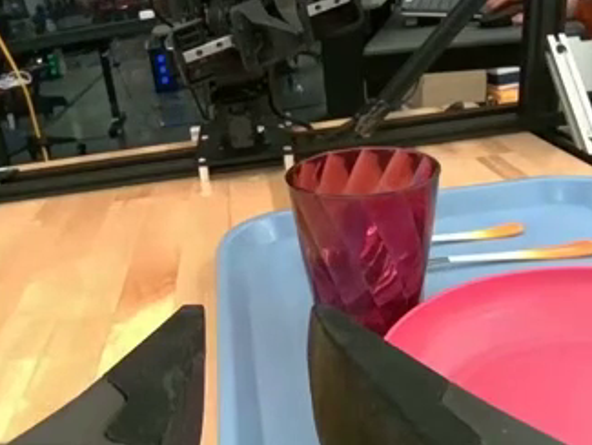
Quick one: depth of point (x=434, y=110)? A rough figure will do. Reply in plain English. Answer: Its depth is about 89 cm.
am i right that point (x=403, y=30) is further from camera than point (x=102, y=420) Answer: yes
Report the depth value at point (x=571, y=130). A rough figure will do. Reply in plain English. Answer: The depth is 74 cm.
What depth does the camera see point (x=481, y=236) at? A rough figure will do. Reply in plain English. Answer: 54 cm, roughly.
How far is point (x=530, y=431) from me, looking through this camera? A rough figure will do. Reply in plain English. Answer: 7 cm, roughly.
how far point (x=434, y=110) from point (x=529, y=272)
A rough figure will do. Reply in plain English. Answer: It's about 52 cm.
